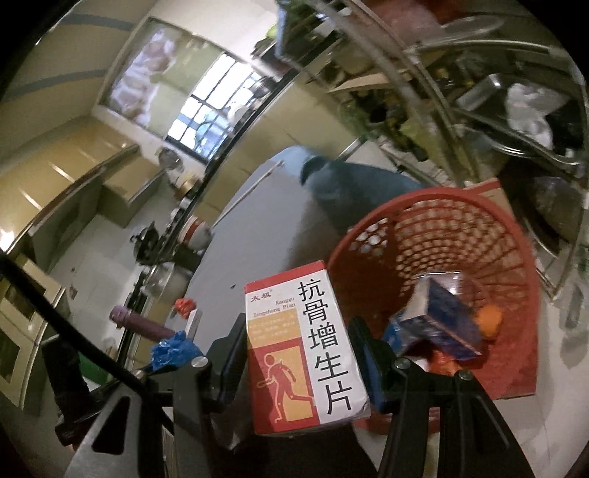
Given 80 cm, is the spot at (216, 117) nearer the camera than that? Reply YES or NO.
NO.

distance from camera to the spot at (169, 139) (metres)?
Around 1.880 m.

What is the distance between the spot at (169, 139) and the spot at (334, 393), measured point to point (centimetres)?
Roughly 263.6 cm.

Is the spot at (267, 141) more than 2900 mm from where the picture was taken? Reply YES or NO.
NO.

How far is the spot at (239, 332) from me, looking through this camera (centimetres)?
Maybe 9.8 cm.

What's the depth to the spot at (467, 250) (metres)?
0.214 m or so.

